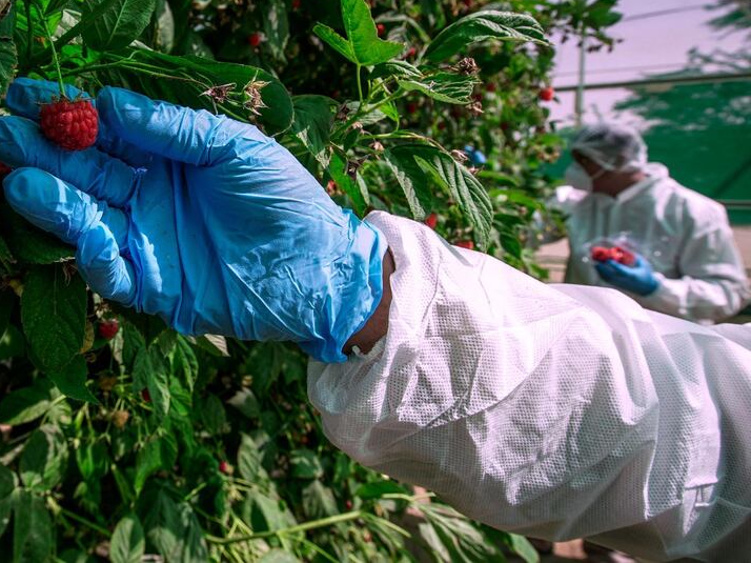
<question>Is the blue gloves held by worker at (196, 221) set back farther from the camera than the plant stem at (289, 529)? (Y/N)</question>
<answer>N</answer>
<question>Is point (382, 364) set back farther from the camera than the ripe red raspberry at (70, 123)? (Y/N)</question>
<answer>Y</answer>
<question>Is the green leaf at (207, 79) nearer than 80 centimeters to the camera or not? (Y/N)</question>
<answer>Y</answer>
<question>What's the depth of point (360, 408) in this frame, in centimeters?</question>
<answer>44.0 centimeters</answer>
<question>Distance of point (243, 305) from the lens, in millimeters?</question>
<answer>428 millimeters</answer>
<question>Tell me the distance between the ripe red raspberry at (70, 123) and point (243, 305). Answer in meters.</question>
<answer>0.118 meters</answer>
